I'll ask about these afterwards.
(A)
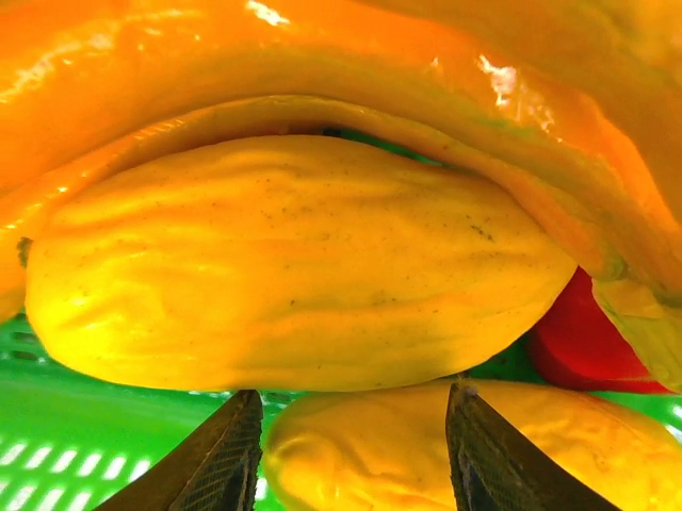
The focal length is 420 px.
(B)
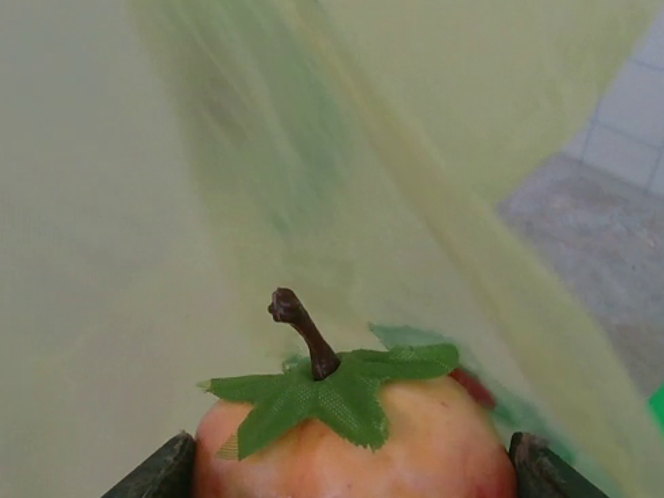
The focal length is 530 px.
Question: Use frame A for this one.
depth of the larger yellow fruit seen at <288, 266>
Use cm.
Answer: 8.1 cm

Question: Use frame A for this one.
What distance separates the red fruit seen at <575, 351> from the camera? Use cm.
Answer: 12.1 cm

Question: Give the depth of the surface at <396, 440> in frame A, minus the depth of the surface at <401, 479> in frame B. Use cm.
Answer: 3.0 cm

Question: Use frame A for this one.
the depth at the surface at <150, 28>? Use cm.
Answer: 6.1 cm

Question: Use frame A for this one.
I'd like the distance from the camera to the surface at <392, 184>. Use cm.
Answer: 8.4 cm

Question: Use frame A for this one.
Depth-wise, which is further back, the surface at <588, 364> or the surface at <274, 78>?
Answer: the surface at <588, 364>

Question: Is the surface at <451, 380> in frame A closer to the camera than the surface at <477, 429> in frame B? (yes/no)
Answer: no

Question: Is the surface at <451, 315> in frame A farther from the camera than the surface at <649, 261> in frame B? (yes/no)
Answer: no

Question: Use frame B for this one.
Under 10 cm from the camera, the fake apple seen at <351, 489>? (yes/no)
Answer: yes

